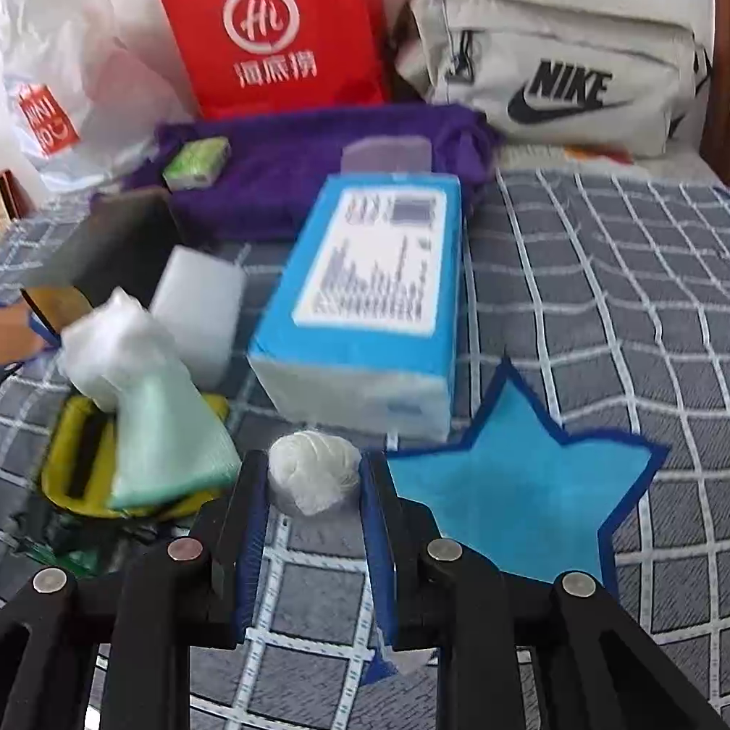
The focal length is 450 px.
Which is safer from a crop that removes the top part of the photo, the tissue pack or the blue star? the blue star
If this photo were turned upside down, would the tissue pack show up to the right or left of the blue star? right
